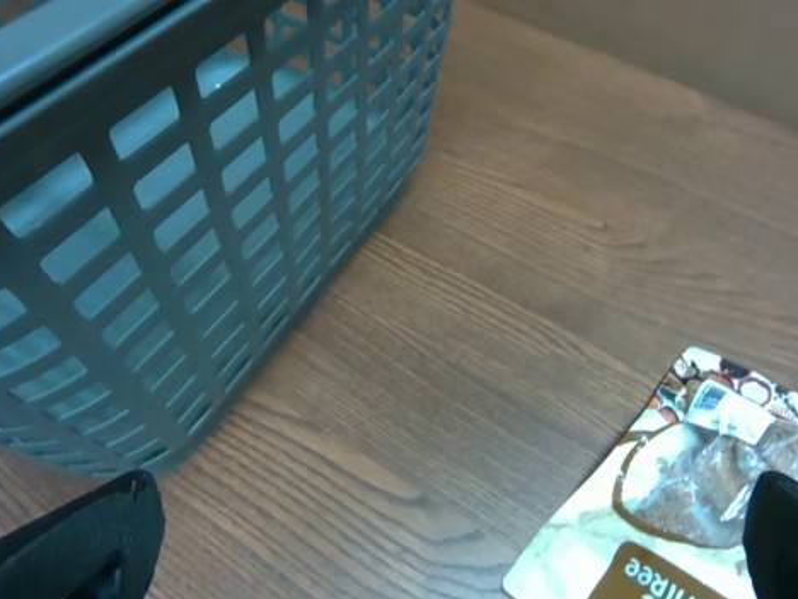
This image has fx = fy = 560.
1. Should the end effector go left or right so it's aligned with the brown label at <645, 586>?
Right
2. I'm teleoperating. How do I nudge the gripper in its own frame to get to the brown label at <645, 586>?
Right 10.7 centimeters; down 19.0 centimeters; forward 12.8 centimeters
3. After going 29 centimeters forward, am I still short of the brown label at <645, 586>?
Nope
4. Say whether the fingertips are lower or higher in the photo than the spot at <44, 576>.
Higher
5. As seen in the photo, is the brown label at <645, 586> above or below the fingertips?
Below
